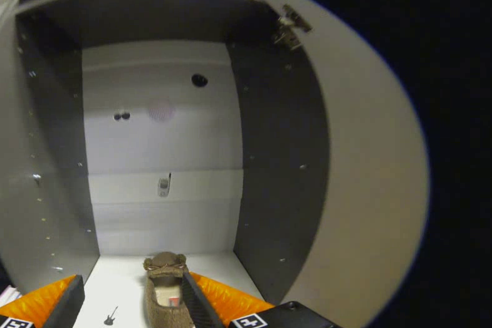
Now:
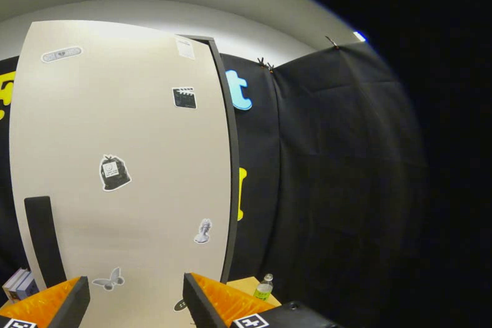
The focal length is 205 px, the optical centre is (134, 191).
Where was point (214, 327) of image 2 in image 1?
on the gripper
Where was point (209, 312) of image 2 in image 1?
on the gripper
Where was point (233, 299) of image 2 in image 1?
on the gripper
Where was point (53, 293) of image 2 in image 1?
on the gripper
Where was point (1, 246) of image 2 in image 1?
out of view
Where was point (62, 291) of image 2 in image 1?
on the gripper
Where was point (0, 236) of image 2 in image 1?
out of view
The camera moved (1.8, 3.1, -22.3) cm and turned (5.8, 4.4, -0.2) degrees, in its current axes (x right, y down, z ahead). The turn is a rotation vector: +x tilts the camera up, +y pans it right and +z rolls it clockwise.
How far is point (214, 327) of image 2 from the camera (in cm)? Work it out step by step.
Match in image 1: it moves with the camera, so can't triangulate
Depth by eye ≈ 7.7 cm
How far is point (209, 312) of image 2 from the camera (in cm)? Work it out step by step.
Match in image 1: it moves with the camera, so can't triangulate
Depth by eye ≈ 9.0 cm
